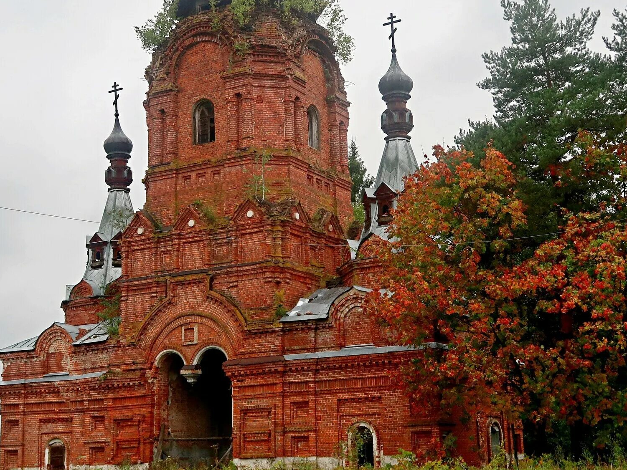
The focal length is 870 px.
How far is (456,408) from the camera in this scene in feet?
63.0

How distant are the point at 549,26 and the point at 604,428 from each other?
447 inches

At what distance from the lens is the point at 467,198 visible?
1898 centimetres

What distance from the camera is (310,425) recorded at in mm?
20391

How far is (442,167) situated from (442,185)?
0.56 metres

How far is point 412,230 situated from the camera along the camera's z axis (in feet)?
60.3

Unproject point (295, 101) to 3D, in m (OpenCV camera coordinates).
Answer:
(-0.50, -3.71, 23.98)

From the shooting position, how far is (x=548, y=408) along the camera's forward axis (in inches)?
675

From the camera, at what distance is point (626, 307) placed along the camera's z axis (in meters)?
17.5

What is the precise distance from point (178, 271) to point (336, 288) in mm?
4171

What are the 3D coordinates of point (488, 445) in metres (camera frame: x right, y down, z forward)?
(4.32, 5.19, 21.56)

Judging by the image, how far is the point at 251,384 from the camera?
21.2m

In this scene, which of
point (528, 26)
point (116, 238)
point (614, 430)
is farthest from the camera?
point (116, 238)

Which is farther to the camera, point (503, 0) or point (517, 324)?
point (503, 0)

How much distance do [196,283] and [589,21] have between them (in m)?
13.2

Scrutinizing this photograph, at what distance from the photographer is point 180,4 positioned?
25493 millimetres

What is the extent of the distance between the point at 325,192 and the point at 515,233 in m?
6.41

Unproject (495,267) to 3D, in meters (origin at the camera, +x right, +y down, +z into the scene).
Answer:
(3.94, 0.70, 18.81)

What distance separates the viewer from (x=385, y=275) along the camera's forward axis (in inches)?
734

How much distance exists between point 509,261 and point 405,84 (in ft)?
33.5

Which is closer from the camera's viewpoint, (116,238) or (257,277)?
(257,277)

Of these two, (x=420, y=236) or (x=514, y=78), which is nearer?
(x=420, y=236)

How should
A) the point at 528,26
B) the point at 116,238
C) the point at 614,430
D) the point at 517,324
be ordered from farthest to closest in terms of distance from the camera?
1. the point at 116,238
2. the point at 528,26
3. the point at 614,430
4. the point at 517,324
